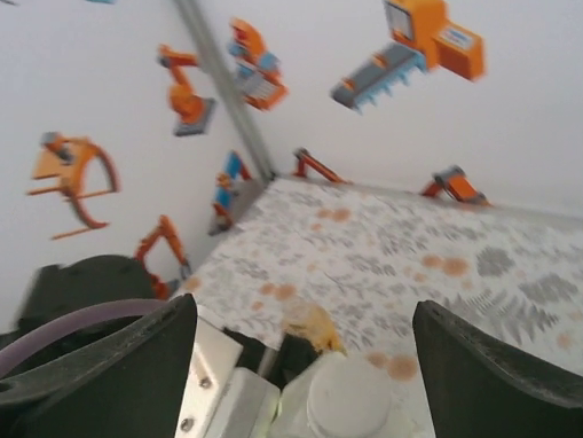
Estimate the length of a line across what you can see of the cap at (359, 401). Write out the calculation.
True size ≈ 3.7 cm
Opposite edges: (309, 387), (390, 410)
Size in the image = sqrt((390 - 309)^2 + (410 - 387)^2) = 84 px
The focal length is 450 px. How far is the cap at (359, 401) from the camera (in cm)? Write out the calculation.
Distance from the camera = focal length * true size / size in the image = 450 * 3.7 / 84 = 19.8 cm
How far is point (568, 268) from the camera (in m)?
0.659
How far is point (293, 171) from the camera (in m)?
1.083
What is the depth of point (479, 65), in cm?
64.8
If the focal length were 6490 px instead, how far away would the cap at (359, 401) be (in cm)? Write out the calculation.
Distance from the camera = focal length * true size / size in the image = 6490 * 3.7 / 84 = 285.9 cm
